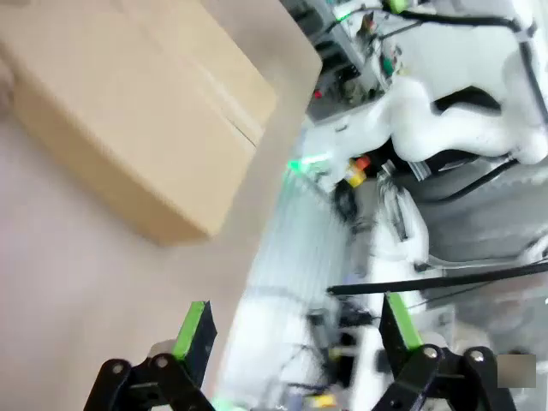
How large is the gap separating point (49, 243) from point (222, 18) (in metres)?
0.51

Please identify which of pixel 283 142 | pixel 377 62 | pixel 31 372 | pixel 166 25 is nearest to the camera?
pixel 31 372

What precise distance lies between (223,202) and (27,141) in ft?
0.77

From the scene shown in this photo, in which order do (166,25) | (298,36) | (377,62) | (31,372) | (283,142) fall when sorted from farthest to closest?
(377,62) > (298,36) > (283,142) > (166,25) > (31,372)

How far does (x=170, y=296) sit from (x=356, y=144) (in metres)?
0.62

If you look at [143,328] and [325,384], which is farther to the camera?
[325,384]

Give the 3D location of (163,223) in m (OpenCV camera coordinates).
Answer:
(-0.119, 0.015, 0.319)

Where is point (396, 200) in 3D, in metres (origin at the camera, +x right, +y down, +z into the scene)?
(0.476, -0.037, 1.155)

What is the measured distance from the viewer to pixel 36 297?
0.24 metres

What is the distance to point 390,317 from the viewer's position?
0.12 metres

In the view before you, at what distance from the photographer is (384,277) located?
963mm

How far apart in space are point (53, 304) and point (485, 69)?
12.107 ft

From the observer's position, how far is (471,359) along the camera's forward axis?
8.1 centimetres

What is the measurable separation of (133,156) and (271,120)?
378mm

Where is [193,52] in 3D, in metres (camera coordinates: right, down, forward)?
(-0.095, -0.185, 0.326)

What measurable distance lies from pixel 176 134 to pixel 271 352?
558mm

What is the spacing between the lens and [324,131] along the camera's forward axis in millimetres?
828

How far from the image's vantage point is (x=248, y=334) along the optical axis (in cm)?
62.9

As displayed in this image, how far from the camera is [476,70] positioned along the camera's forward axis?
256.1 centimetres

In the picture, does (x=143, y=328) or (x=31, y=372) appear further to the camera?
(x=143, y=328)

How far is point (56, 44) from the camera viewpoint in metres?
0.20

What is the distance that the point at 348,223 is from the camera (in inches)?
40.51

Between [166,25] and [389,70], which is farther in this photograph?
[389,70]
